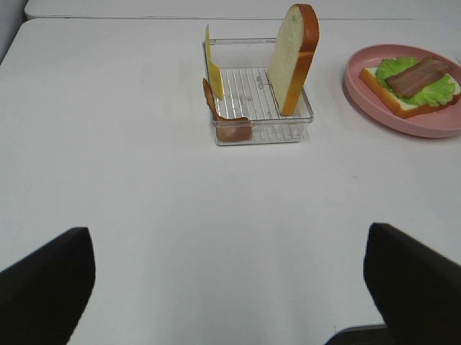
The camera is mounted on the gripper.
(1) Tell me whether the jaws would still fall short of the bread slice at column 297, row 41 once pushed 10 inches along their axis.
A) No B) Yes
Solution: B)
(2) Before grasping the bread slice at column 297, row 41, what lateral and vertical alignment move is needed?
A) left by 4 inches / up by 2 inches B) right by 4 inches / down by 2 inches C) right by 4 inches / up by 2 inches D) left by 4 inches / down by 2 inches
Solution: C)
